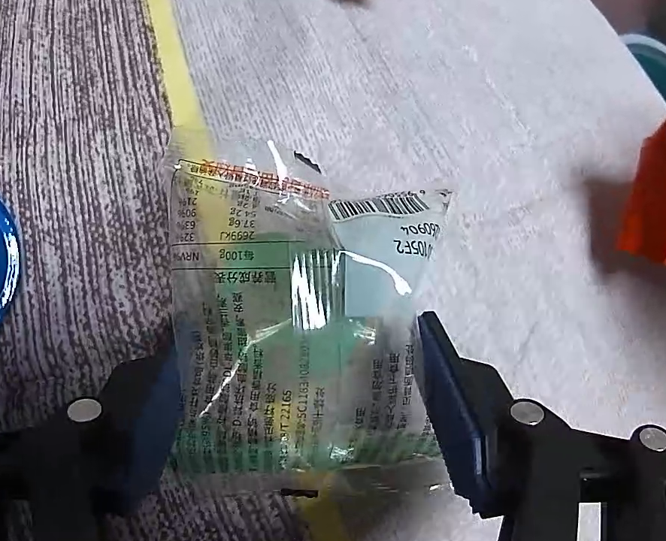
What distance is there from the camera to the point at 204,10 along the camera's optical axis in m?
0.165

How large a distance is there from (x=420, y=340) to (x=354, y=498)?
5.1cm

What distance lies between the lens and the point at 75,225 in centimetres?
12.9

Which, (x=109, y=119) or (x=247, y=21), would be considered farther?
(x=247, y=21)

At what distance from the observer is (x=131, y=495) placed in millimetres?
68

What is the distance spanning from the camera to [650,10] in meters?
0.373

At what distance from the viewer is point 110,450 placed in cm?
7.1

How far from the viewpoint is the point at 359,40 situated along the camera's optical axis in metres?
0.172

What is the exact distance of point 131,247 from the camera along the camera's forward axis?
0.423ft

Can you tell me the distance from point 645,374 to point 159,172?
0.642 feet

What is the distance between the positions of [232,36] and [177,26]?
0.081ft

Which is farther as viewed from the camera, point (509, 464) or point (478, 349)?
point (478, 349)

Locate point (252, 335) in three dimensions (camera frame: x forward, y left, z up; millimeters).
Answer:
(104, 18, -15)

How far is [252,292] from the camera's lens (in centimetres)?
10.5

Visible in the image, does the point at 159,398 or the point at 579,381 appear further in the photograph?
the point at 579,381

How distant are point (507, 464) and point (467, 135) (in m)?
0.128

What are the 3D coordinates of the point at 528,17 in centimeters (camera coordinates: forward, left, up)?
(20.3, -10.7, 13.0)

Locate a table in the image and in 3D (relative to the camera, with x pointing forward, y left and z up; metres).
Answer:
(466, 37), at (0.186, -0.063, 0.105)
